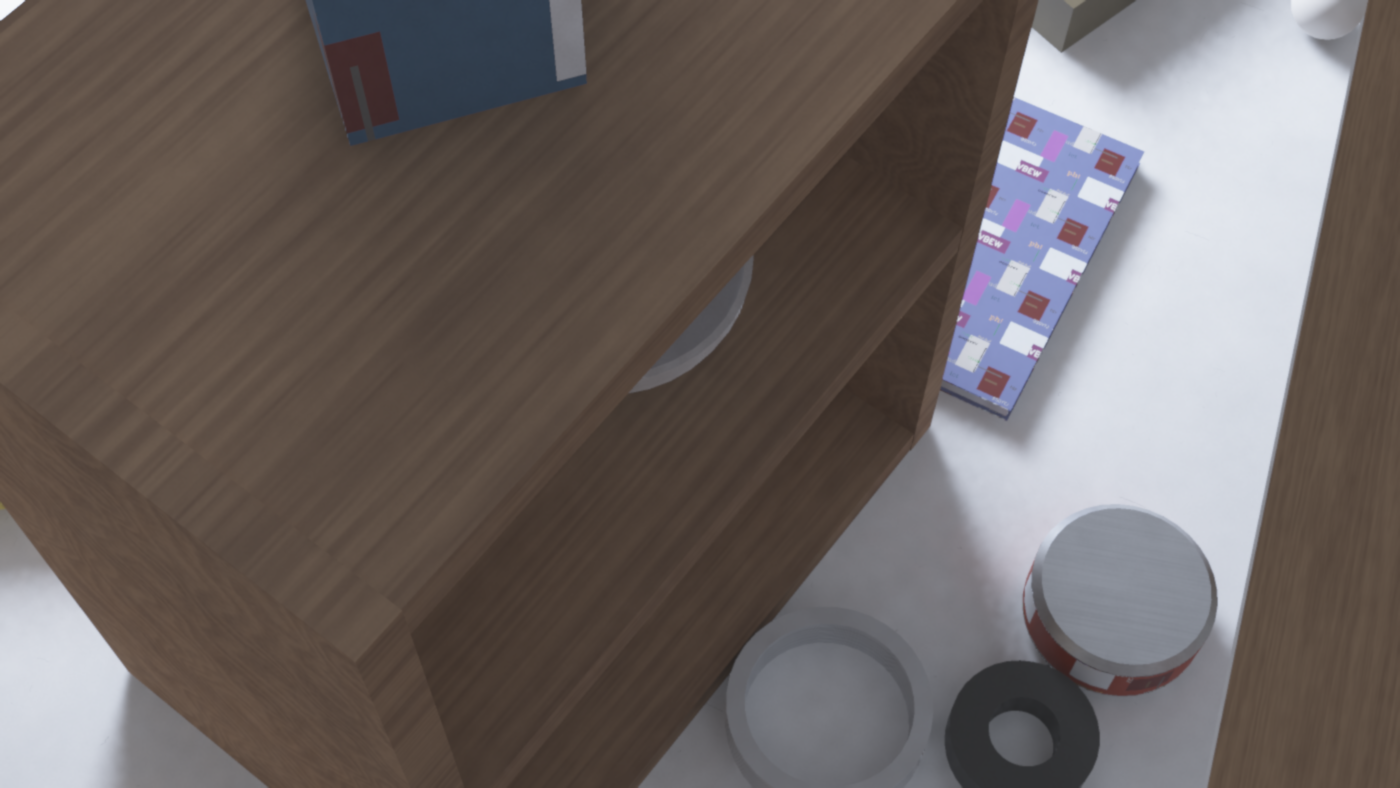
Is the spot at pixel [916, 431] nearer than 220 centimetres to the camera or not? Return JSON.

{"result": true}

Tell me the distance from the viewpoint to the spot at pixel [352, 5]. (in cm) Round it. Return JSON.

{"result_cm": 49}

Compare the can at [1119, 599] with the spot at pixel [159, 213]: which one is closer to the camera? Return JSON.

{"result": "spot at pixel [159, 213]"}

